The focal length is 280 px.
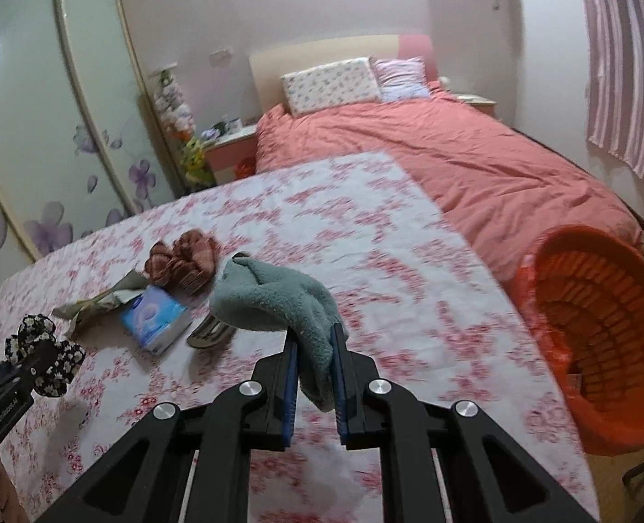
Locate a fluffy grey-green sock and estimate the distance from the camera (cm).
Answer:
[266,300], 10.1 cm

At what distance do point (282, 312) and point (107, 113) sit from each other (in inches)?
74.41

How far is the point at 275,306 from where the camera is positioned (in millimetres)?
99

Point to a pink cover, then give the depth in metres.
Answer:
[431,150], 1.058 metres

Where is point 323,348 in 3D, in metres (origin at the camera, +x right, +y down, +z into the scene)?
(0.001, 0.029, 0.093)

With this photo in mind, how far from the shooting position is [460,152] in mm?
1014

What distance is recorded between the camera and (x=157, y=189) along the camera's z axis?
5.764 ft

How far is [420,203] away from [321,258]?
13.9 centimetres

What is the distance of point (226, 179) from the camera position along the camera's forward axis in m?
1.93

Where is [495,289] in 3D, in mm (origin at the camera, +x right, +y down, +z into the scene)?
(145, 23, 202)

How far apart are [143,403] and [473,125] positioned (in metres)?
1.68

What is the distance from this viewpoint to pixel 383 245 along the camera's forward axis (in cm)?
26.6

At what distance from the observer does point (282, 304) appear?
0.10 m

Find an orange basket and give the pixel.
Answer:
[540, 287]

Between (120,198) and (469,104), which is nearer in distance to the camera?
(120,198)

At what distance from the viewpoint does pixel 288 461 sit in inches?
5.37

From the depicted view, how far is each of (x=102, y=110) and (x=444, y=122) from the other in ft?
6.53

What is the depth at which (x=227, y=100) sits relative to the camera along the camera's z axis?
1.84 metres

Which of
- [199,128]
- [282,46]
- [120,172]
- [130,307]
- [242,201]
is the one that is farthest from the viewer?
[199,128]

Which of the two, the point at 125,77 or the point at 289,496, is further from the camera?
the point at 125,77
